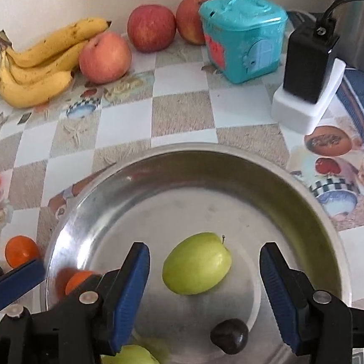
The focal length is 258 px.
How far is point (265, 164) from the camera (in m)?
0.19
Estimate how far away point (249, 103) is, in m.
0.27
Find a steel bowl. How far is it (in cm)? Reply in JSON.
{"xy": [324, 230], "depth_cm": 16.3}
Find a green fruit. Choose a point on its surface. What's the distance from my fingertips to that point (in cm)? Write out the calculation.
Where the fingertips would meet: pixel (204, 253), depth ≈ 12.9 cm
Green fruit: pixel (196, 262), depth ≈ 16.5 cm
Ahead = object depth - fingertip depth = 16.5 - 12.9 = 3.6 cm
Right of the fingertips ≈ -0.5 cm
Down from the fingertips ≈ 1.6 cm
Total distance = √(ahead² + right² + down²) = √(3.6² + (-0.5)² + 1.6²) = 4.0 cm
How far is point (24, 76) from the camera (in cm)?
31.9
